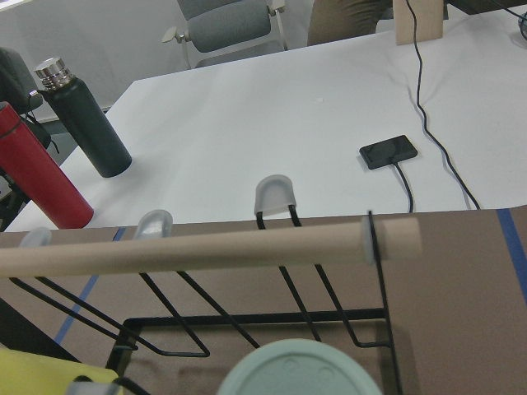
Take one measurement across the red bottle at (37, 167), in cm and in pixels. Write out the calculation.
Physical span ≈ 6.3 cm
Endpoints: (17, 184), (50, 157)
Span in pixels = √((50 − 17)² + (184 − 157)²) = 43 px
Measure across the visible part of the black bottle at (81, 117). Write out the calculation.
Physical span ≈ 6.9 cm
Endpoints: (67, 128), (98, 105)
Span in pixels = √((98 − 67)² + (128 − 105)²) = 39 px
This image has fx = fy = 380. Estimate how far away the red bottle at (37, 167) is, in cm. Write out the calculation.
Depth = focal length × physical span ÷ span in pixels = 380 × 6.3 ÷ 43 = 55.7 cm
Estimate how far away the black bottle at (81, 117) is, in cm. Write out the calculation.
Depth = focal length × physical span ÷ span in pixels = 380 × 6.9 ÷ 39 = 67.2 cm
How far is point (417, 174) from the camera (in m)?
0.545
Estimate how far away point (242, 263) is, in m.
0.146
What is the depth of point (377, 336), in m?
0.284
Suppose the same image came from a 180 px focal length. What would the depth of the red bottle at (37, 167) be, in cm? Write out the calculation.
Depth = focal length × physical span ÷ span in pixels = 180 × 6.3 ÷ 43 = 26.4 cm
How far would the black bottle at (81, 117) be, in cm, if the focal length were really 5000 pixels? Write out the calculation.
Depth = focal length × physical span ÷ span in pixels = 5000 × 6.9 ÷ 39 = 884.6 cm
